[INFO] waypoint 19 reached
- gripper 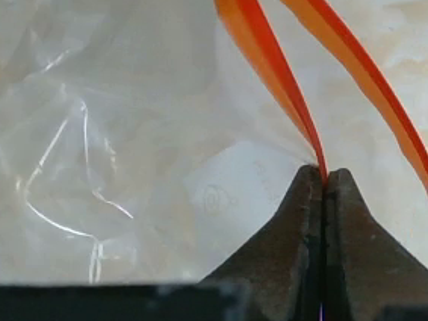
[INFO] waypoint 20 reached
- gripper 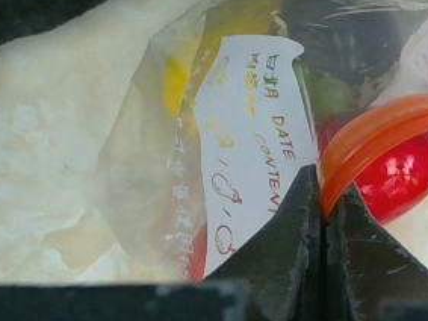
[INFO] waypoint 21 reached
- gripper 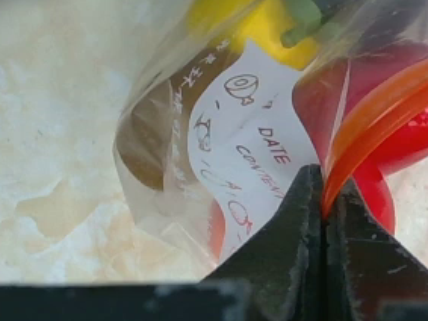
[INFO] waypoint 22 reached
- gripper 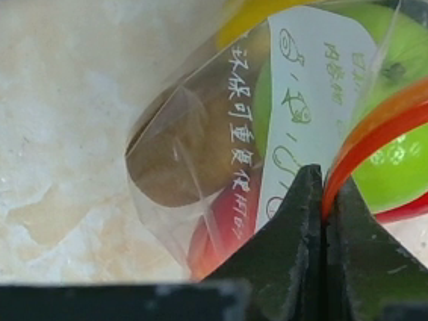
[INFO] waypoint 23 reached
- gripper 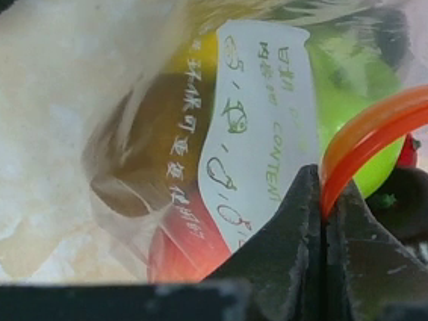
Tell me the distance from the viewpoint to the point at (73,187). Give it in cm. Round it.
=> about 36 centimeters
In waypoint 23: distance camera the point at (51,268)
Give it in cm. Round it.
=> about 36 centimeters
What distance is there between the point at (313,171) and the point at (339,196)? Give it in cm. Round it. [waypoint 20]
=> about 2 centimeters
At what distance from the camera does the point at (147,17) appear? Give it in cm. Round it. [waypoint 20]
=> about 37 centimeters
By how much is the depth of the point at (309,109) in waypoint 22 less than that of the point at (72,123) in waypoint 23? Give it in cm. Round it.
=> 17 centimeters
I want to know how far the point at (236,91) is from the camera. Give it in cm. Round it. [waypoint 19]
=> about 27 centimeters
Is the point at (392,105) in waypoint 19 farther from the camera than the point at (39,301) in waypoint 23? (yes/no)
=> yes
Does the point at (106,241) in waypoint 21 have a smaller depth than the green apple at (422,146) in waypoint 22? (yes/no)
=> no
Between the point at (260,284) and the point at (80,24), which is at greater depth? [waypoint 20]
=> the point at (80,24)
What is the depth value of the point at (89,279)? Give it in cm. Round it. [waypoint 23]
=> about 37 centimeters
